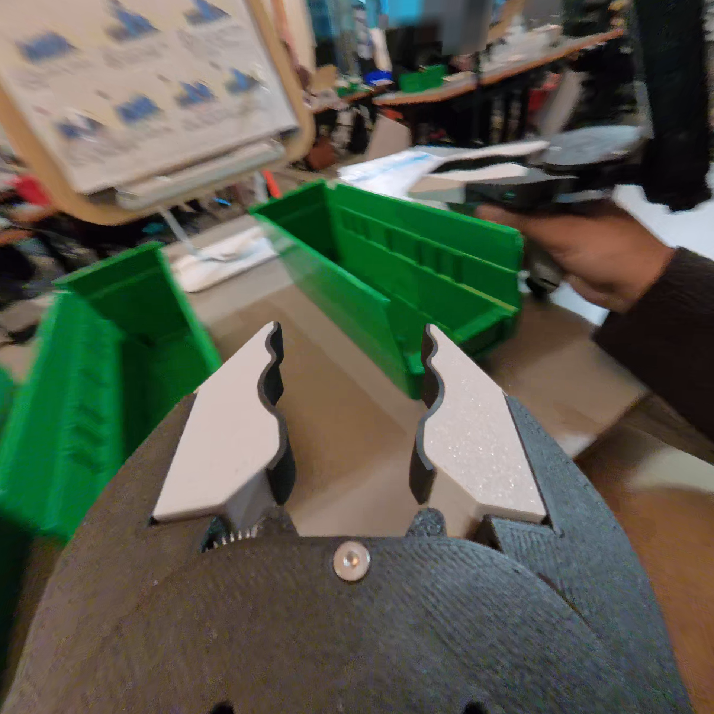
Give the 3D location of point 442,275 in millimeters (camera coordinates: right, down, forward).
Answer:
(74, -71, 260)

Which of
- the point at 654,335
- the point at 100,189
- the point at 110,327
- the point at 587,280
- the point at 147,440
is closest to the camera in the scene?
the point at 147,440

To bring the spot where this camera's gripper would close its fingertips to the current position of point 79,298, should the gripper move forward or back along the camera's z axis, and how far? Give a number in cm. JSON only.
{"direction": "forward", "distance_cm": 14.8}

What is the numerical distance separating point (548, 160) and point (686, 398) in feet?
0.57

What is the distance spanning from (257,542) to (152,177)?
0.47 m

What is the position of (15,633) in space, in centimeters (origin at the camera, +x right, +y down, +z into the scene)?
(-20.4, 16.5, 17.8)

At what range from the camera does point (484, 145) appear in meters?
2.73

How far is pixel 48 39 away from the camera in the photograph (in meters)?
0.32

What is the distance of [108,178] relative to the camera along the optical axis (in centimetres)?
35.0

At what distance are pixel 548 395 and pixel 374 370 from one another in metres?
0.14

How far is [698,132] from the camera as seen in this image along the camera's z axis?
0.16 m

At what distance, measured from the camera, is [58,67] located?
322 millimetres

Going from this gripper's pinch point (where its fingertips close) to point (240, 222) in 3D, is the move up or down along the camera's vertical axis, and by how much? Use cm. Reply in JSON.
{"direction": "up", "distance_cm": 28.7}

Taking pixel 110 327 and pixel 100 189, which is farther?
pixel 100 189

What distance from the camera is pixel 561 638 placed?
0.138 feet

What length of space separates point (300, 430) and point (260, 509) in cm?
17.6

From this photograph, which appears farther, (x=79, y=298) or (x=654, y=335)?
(x=79, y=298)

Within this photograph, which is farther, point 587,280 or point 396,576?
point 587,280

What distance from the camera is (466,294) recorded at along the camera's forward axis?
0.24 metres

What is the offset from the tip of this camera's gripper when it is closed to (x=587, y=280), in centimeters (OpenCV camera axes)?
(16.8, -4.2, 6.6)

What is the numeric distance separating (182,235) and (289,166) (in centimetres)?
510.4

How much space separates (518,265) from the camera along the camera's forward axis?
0.20 meters

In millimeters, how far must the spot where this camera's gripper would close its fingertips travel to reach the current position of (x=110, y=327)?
316

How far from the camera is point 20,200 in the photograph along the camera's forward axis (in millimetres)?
1948

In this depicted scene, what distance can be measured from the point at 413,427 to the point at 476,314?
10.4 centimetres

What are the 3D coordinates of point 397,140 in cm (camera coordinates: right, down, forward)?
(33.0, -177.0, 244.7)

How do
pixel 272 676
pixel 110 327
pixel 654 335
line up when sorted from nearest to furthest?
pixel 272 676, pixel 654 335, pixel 110 327
